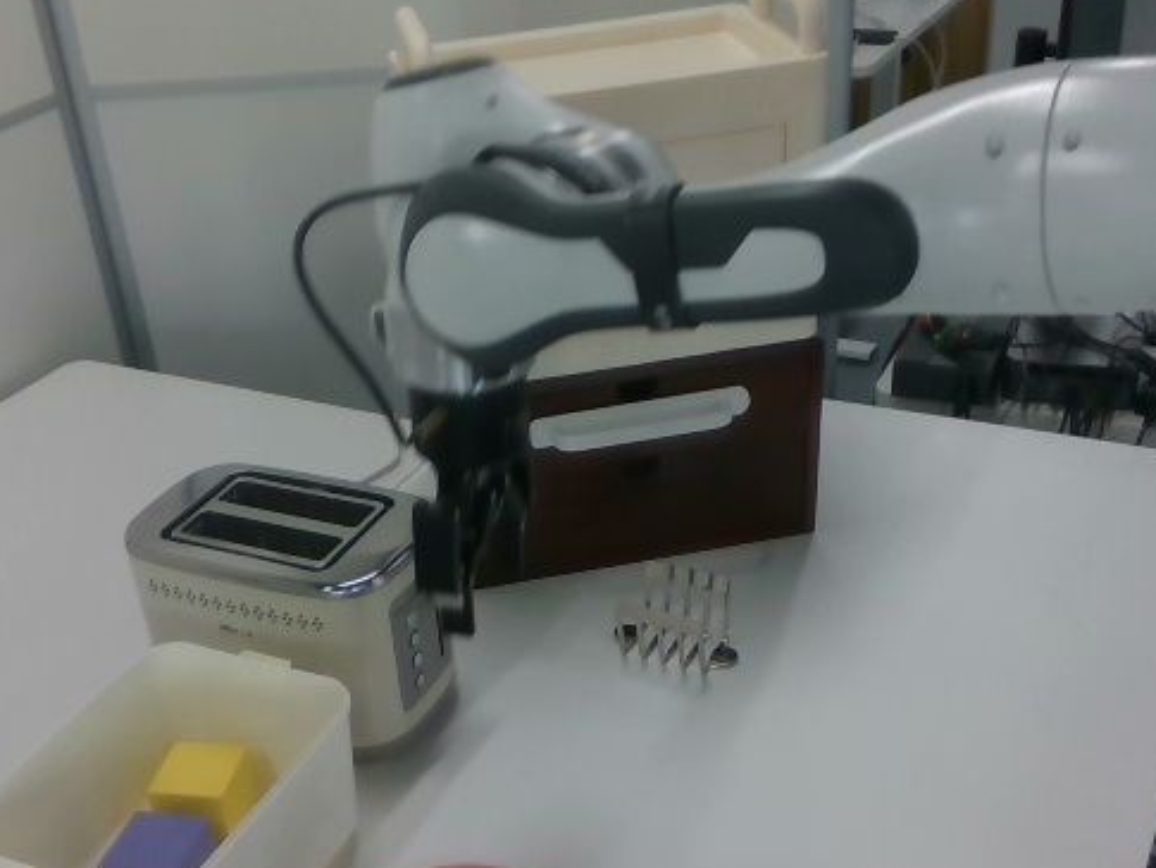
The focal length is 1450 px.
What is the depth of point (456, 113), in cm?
78.4
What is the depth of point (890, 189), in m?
0.621
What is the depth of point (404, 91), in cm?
78.6
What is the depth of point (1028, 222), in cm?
61.0
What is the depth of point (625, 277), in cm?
67.2
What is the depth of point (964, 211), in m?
0.619
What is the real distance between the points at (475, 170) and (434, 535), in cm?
24.3
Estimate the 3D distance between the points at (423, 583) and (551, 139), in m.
0.280
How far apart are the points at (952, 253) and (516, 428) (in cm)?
32.3
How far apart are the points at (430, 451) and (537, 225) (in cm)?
23.7
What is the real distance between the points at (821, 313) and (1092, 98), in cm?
13.7
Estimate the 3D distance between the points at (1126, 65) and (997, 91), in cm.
5.1
